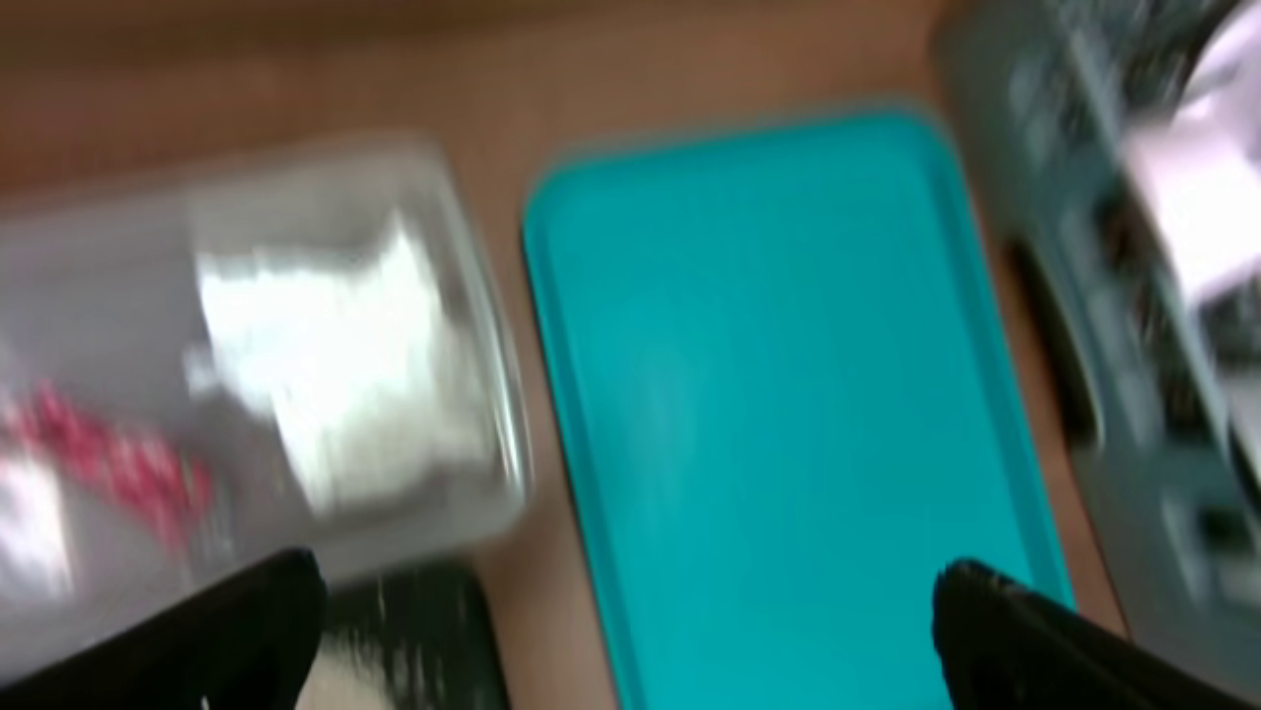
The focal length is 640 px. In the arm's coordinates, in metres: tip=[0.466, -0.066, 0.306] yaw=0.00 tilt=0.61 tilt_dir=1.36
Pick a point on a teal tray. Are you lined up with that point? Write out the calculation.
Teal tray: pixel (798, 450)
Going straight down, the gripper lands at: (555, 478)
Error right in the picture ≈ 0.157 m
Error up in the picture ≈ 0.018 m
Picture right, in the arm's axes = (cos(yaw), sin(yaw)) = (cos(0.00), sin(0.00)) = (1.000, 0.000)
Picture up, in the arm's axes = (-sin(yaw), cos(yaw)) = (0.000, 1.000)
Move = error right × picture right + error up × picture up = 0.157 × (1.000, 0.000) + 0.018 × (0.000, 1.000) = (0.157, 0.018) m
Target = tip + move = (0.466, -0.066) + (0.157, 0.018) = (0.623, -0.048) m
Distance to move = √(0.157² + 0.018²) = 0.158 m
Lined up (within 0.02 m)? 0.158 ≥ 0.02, so no
